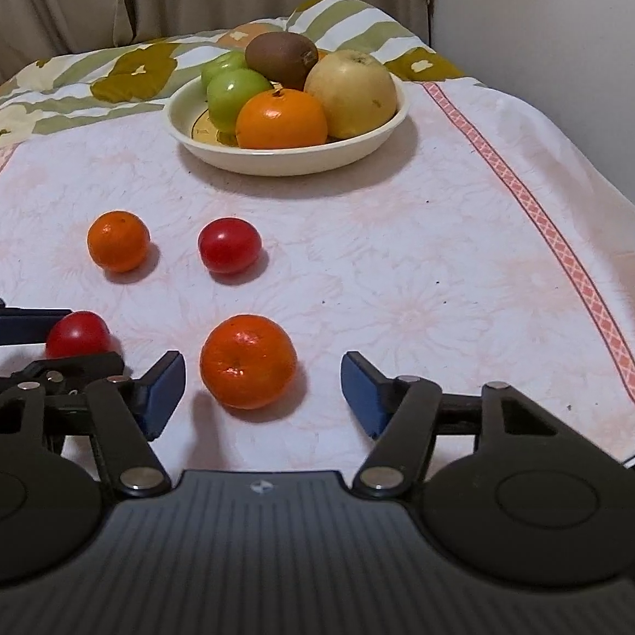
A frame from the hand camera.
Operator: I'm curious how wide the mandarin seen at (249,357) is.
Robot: About 1.5 inches
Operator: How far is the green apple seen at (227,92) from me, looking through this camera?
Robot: About 11.4 inches
